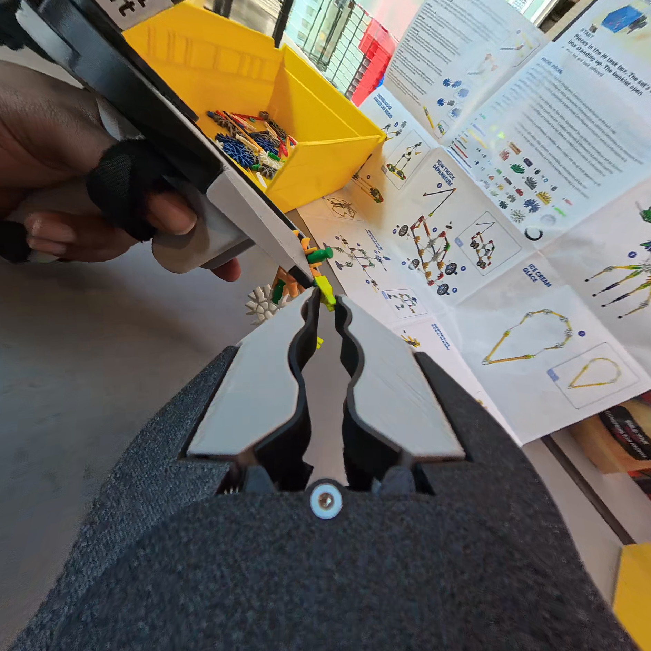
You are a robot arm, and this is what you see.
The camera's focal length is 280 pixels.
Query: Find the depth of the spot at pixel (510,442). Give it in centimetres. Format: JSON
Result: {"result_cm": 7}
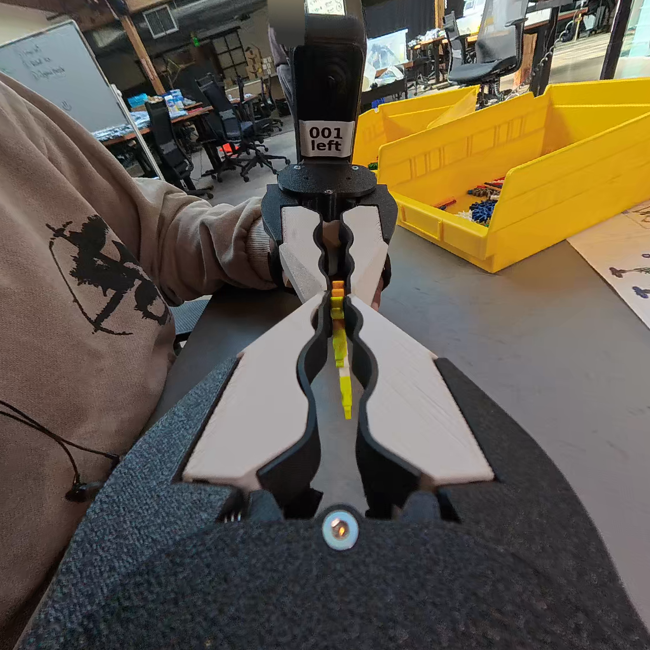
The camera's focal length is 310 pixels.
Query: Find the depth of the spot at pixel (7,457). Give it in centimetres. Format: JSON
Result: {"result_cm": 19}
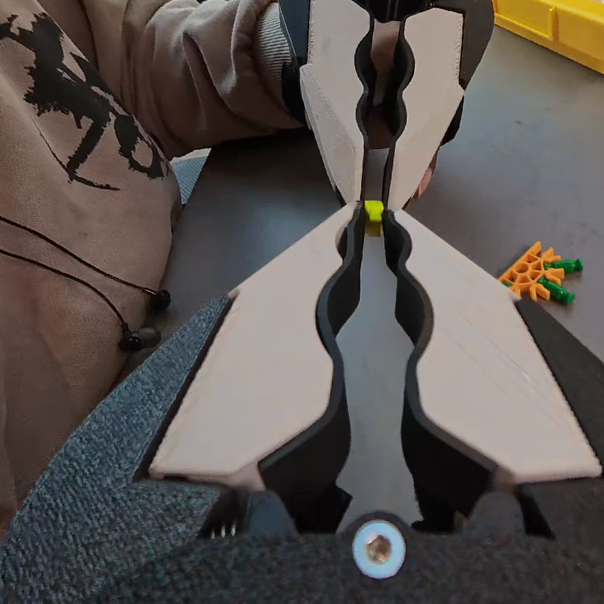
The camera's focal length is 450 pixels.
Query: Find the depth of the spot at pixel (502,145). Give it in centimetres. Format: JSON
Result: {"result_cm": 27}
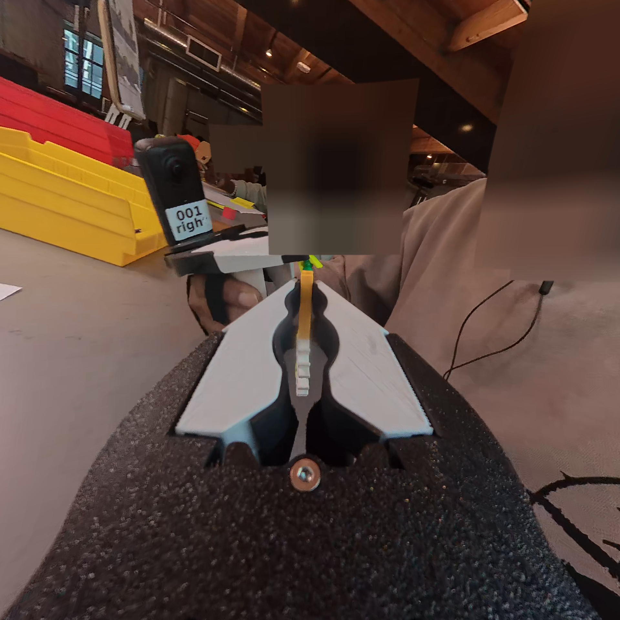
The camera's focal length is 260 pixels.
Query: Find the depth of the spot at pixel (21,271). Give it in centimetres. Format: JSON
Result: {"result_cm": 30}
